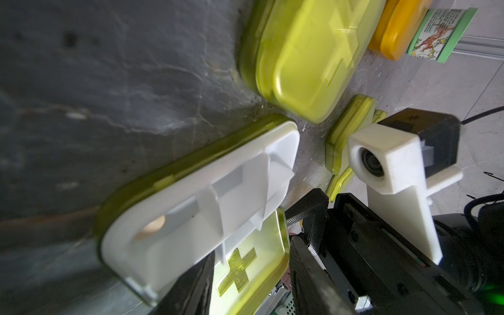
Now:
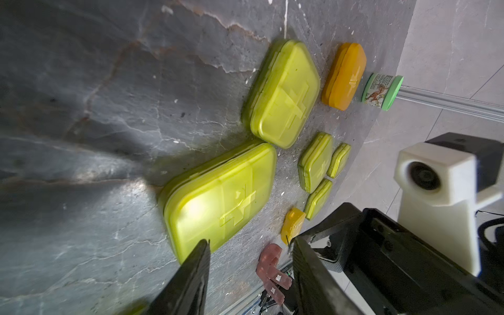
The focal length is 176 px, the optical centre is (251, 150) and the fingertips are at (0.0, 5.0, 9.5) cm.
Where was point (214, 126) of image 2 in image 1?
[180, 78]
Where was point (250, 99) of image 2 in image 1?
[254, 17]
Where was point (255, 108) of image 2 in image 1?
[263, 35]
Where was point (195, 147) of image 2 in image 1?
[142, 127]
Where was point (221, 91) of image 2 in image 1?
out of view
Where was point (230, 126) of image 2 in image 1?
[217, 81]
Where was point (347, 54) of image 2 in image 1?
out of view
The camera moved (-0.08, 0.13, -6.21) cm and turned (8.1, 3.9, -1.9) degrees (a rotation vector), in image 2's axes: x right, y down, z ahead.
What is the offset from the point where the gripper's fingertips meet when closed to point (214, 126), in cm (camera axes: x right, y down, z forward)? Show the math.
Same point in image 1: (180, 78)
Lens distortion: small
Without the rotation = (180, 78) rotated by (-8.1, -3.9, 1.9) degrees = (171, 102)
Shift in x = 171 - 214 = -43 px
Pixels from centre = 171 - 251 = -80 px
Depth = (focal length * move right - pixels from centre * move ahead) / shift = (176 * (-0.08) - (-80) * (-6.21)) / (-43) = (-14.08 - 496.8) / (-43) = -510.88 / (-43) = 11.9 cm
Right of the camera = (x - centre x) * depth / focal length = (214 - 251) * 11.9 / 176 = -2.5 cm
Down from the camera = (y - centre y) * depth / focal length = (126 - 150) * 11.9 / 176 = -1.6 cm
Offset = (right, down, depth) - fingertips = (-2.5, -1.6, 11.9) - (0.0, 5.0, 9.5) = (-2.5, -6.6, 2.4) cm
Between the fingers? no
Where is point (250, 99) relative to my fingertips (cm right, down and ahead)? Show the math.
Same point in image 1: (254, 17)
Lens distortion: small
Without the rotation = (254, 17) rotated by (-8.1, -3.9, 1.9) degrees = (246, 52)
Shift in y = 52 - 99 = -47 px
Pixels from centre = 52 - 150 = -98 px
Depth = (focal length * move down - pixels from centre * move ahead) / shift = (176 * 0.13 - (-98) * (-6.21)) / (-47) = (22.88 - 608.58) / (-47) = -585.7 / (-47) = 12.5 cm
Right of the camera: about -0.1 cm
Down from the camera: about -3.4 cm
Offset = (right, down, depth) - fingertips = (-0.1, -3.4, 12.5) - (0.0, 5.0, 9.5) = (-0.1, -8.4, 3.0) cm
Between the fingers? no
